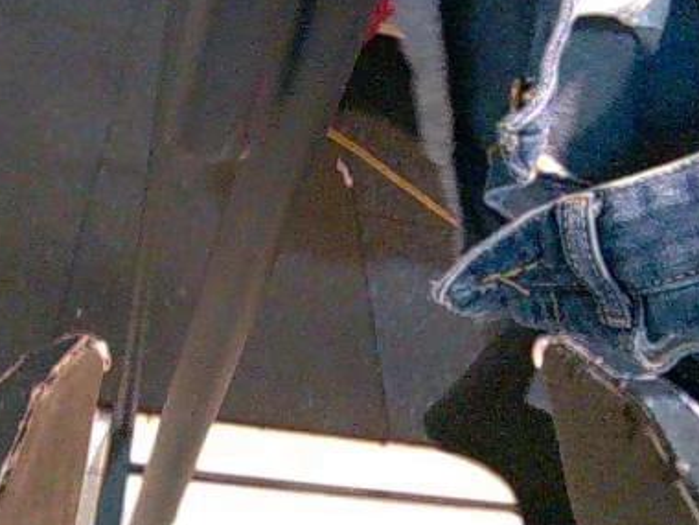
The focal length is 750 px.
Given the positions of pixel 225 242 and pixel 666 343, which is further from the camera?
pixel 666 343

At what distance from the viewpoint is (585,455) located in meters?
0.102

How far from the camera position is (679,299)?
273mm

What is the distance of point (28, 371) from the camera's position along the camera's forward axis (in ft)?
0.295

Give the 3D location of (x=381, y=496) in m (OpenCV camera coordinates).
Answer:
(0.037, 0.285, 0.926)

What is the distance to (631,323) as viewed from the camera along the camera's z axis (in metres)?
0.288

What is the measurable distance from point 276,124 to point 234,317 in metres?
0.068

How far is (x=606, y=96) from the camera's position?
316 mm

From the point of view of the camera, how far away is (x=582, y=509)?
4.05 inches

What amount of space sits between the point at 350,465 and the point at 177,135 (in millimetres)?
854

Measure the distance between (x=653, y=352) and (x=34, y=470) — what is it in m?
0.252

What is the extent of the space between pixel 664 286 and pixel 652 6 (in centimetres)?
10.9

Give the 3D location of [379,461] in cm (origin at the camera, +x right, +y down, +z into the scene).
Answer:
(3.6, 25.4, 96.8)

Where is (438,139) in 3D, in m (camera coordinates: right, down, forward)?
(0.043, -0.061, 0.373)

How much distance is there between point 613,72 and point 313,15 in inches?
8.09

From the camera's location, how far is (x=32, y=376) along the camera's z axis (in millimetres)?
88

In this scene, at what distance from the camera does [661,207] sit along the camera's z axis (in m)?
0.276

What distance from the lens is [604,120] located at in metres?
0.318

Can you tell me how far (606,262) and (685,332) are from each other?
36mm
